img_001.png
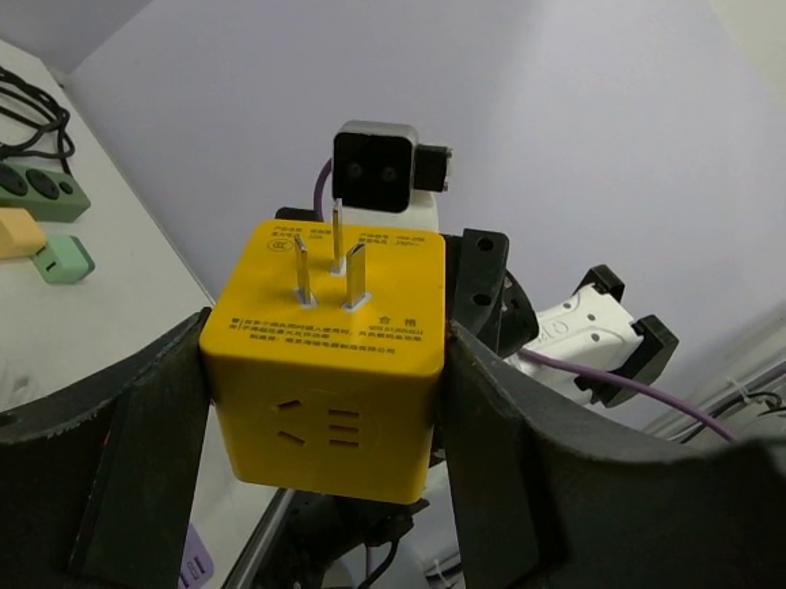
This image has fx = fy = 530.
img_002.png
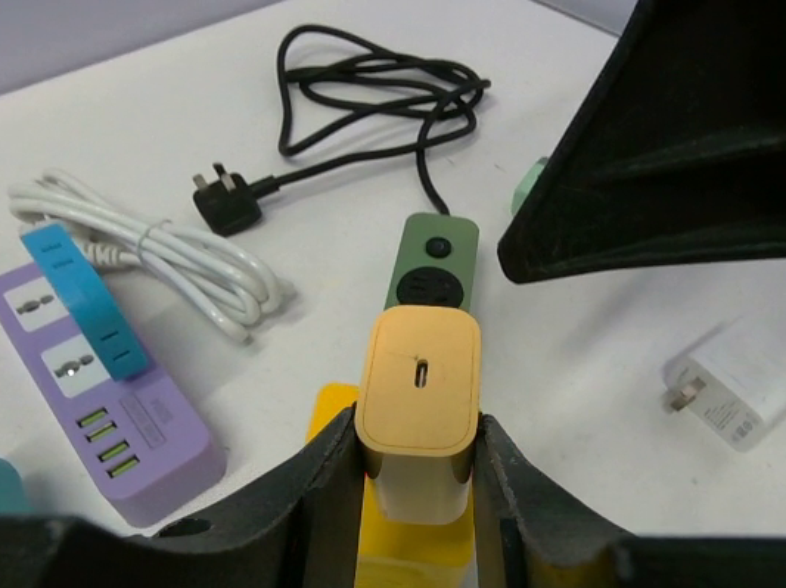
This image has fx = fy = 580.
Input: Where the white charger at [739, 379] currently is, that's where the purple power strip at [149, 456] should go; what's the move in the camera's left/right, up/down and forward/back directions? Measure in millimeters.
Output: 278 right, then 31 up, then 48 forward
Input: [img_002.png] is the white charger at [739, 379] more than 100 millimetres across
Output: no
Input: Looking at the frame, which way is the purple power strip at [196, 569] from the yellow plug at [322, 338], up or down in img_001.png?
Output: down
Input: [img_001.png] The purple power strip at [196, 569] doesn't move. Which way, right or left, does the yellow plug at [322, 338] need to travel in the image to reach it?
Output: left
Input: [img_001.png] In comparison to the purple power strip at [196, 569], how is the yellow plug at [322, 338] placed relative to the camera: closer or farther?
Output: closer
